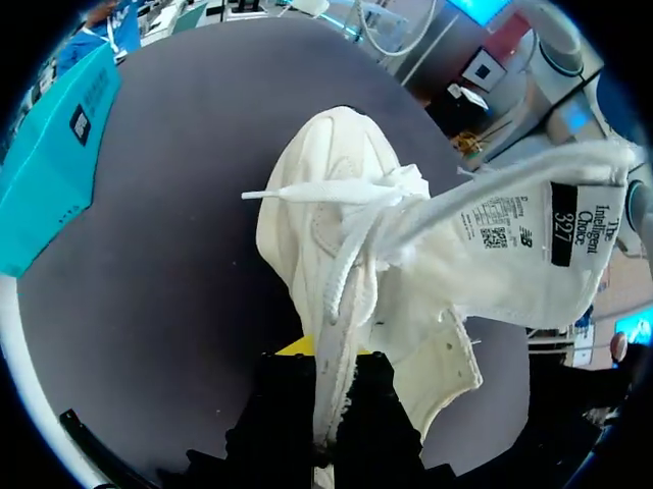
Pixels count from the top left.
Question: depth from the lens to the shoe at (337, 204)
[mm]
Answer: The shoe at (337, 204) sits about 85 millimetres away.

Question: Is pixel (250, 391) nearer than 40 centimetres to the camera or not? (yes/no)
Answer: yes

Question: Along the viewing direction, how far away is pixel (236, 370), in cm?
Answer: Pixel (236, 370) sits about 17.3 centimetres away.

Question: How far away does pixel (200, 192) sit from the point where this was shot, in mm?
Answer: Looks like 205 millimetres.

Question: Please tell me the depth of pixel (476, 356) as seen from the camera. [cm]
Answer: I'd estimate 25.7 centimetres.

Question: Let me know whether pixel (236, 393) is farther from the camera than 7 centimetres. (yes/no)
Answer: yes

